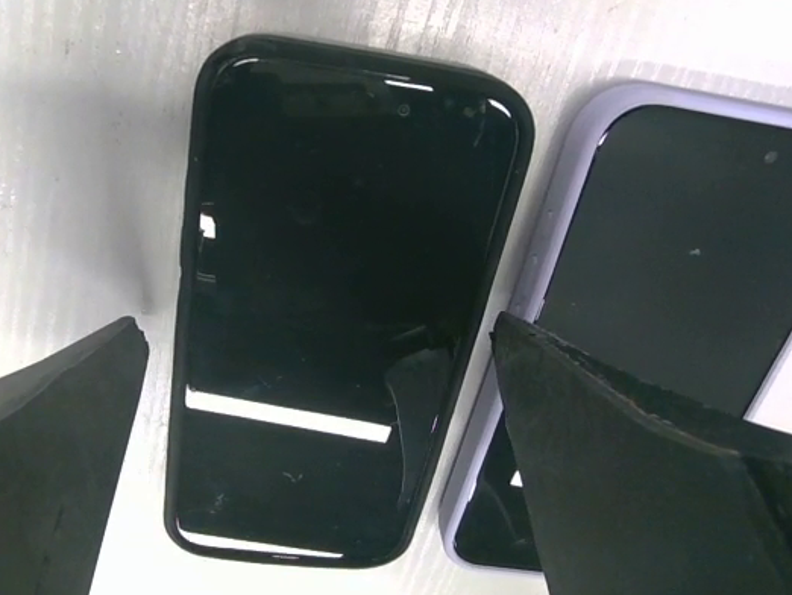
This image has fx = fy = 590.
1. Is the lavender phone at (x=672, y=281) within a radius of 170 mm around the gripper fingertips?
yes
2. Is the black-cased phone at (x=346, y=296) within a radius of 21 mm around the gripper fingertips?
yes
